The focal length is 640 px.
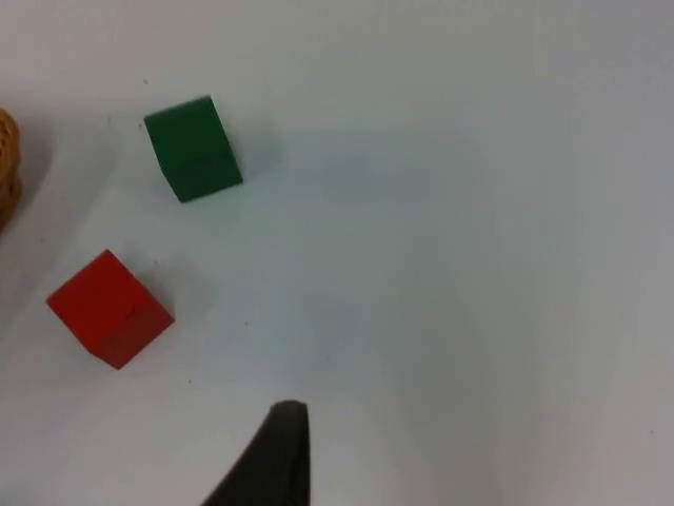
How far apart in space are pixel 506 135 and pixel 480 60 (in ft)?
0.242

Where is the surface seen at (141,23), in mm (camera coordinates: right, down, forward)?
(-166, -212, 555)

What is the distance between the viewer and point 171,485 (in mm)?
403

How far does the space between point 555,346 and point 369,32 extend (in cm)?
29.8

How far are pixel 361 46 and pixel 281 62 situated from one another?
0.221 feet

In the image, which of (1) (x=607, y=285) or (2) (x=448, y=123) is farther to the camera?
(2) (x=448, y=123)

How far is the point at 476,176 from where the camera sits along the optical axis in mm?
479

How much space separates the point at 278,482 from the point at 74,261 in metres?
0.423

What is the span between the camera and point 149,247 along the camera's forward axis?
470 mm

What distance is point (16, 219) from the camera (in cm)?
48.4

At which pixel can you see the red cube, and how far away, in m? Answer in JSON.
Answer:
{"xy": [107, 307], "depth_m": 0.398}

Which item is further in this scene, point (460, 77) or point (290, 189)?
point (460, 77)

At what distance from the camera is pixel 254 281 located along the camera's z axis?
1.491 ft

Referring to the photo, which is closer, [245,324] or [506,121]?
[245,324]

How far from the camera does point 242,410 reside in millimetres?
419

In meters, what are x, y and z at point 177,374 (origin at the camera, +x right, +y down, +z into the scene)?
(-0.106, 0.069, 0.431)

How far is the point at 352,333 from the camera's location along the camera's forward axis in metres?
0.436

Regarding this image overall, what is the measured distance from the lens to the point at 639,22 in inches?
20.82
